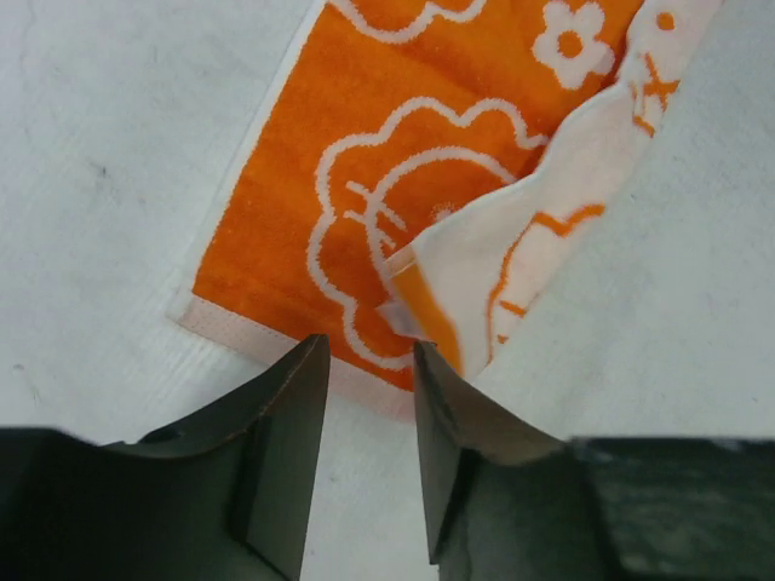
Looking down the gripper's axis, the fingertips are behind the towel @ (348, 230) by 9.3 centimeters.
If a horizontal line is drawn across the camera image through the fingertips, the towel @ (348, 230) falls above it.
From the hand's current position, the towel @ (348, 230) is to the left.
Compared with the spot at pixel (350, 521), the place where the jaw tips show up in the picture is higher.
